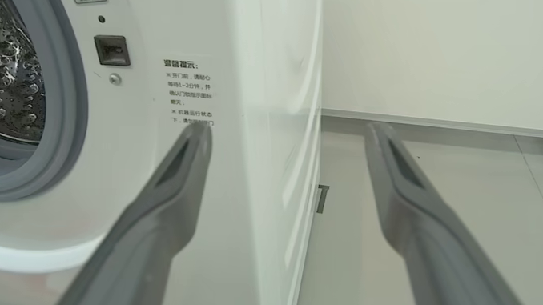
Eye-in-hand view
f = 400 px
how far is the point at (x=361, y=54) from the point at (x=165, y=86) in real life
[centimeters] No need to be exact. Straight line: 69 centimeters.
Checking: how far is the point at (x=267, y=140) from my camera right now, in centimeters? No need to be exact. About 31 centimeters.
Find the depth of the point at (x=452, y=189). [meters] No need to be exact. The point at (x=452, y=189) sits about 0.84 meters away.
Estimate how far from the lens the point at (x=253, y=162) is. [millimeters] Roughly 279 millimeters from the viewpoint.
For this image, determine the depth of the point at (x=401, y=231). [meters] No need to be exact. Looks like 0.09 meters.
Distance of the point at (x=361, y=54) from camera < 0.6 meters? No.
